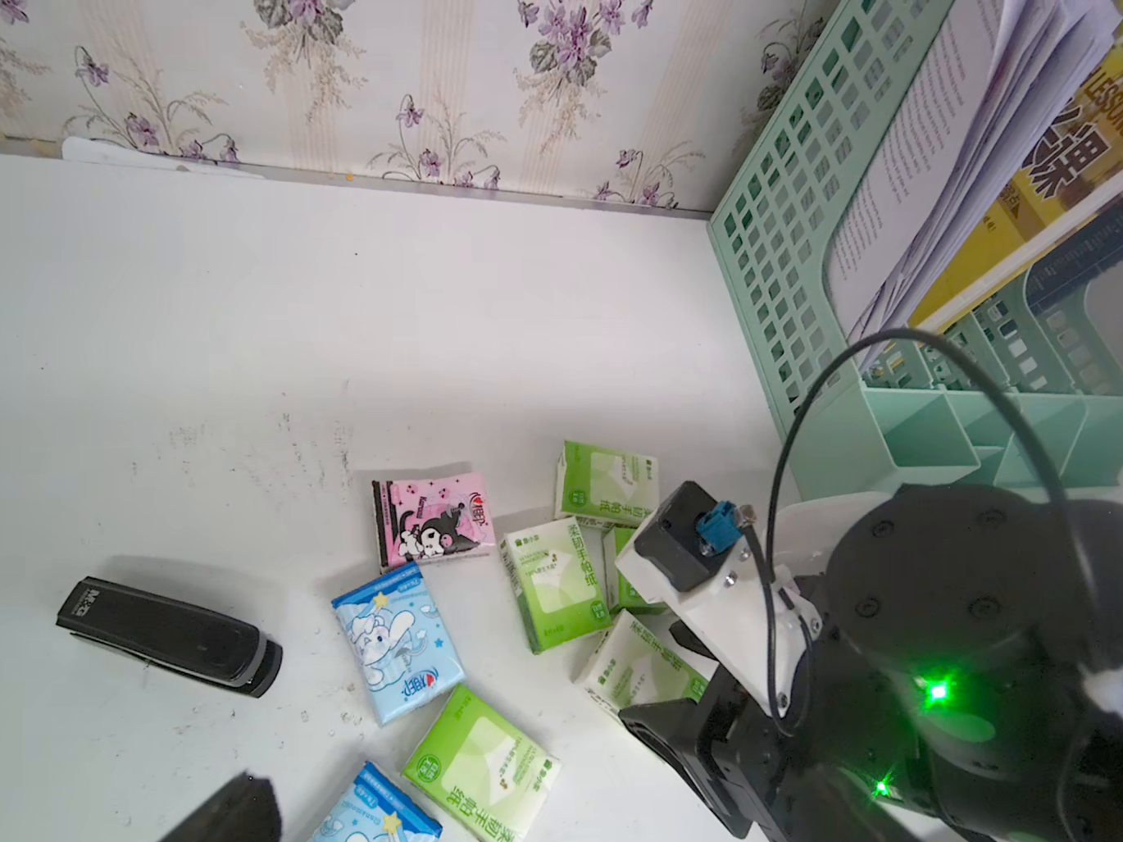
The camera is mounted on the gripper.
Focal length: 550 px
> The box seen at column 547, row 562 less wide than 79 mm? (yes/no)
Yes
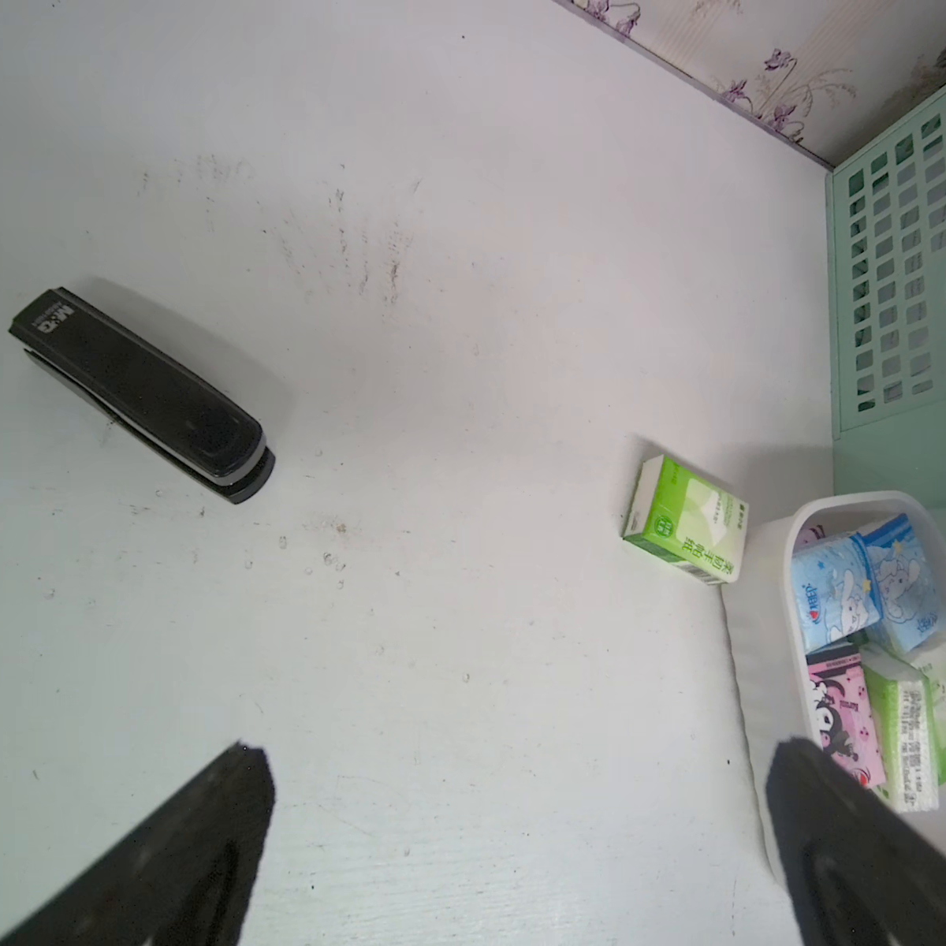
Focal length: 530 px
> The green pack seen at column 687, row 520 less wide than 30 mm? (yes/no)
No
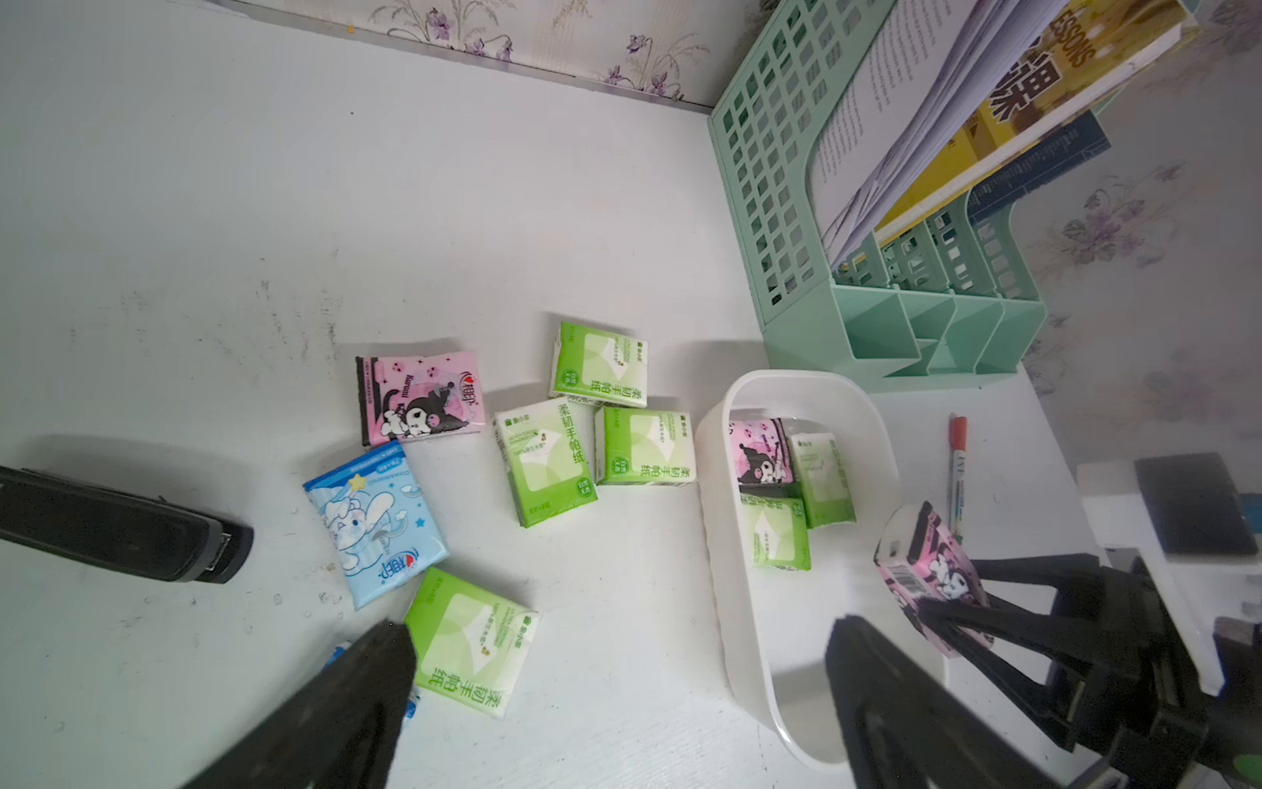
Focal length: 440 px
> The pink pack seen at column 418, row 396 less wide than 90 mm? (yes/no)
Yes
